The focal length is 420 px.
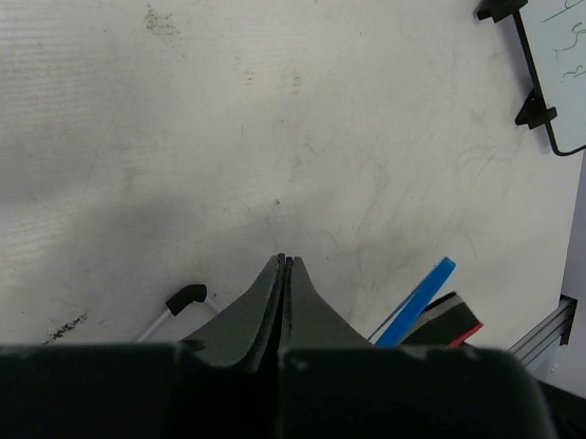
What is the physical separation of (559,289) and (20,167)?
2.526ft

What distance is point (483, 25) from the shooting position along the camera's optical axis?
1.263ft

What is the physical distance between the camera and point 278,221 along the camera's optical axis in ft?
0.965

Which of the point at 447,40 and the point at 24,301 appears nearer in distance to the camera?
the point at 24,301

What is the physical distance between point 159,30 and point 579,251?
75.1 centimetres

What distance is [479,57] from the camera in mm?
394

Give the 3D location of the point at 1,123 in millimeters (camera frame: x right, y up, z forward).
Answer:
(-131, 43, 187)

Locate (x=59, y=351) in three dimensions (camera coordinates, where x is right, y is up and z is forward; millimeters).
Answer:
(-19, -11, 33)

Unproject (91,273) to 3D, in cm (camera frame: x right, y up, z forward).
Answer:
(-10.9, -2.9, 22.6)

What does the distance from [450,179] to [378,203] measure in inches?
4.17

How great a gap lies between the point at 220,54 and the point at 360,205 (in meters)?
0.164

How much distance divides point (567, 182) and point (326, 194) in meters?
0.471

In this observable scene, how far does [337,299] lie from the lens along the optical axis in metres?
0.352

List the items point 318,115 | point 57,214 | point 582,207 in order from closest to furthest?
point 57,214 → point 318,115 → point 582,207

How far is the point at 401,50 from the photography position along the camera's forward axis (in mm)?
327

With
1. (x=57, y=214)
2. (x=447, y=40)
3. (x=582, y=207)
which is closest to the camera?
(x=57, y=214)

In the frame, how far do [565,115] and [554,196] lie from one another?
0.162 meters

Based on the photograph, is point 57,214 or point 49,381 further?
point 57,214

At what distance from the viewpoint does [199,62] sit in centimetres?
23.4

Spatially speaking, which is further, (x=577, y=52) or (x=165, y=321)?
(x=577, y=52)

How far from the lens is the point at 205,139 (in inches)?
9.73

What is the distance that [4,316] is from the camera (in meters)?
0.206

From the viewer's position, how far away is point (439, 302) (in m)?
0.174
